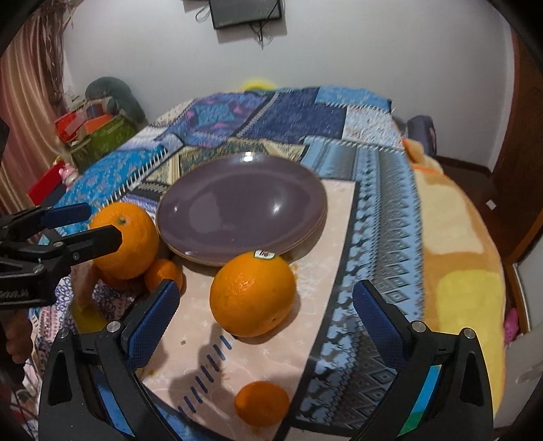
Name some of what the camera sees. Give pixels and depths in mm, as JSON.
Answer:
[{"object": "stickered orange", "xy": [253, 294], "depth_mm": 117}]

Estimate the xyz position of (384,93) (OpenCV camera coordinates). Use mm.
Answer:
(749, -827, 968)

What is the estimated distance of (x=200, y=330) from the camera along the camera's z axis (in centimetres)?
14.7

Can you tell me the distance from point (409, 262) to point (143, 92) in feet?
5.732

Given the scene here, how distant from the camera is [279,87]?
109.3 cm

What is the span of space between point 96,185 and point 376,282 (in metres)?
0.459

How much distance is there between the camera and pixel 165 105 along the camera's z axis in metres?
1.224

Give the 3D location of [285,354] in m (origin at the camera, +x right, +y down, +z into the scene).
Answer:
(0.015, 0.094, 0.132)

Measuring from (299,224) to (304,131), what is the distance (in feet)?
0.870

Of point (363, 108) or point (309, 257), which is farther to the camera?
point (363, 108)

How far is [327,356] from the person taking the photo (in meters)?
0.125

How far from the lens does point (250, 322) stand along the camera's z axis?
11.8cm

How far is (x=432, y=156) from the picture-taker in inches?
36.95

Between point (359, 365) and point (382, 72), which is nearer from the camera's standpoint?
point (359, 365)

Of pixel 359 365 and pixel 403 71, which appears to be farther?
pixel 403 71

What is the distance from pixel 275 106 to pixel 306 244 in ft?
1.401

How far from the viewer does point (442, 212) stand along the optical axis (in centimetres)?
19.5

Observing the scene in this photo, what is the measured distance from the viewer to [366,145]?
0.328 meters
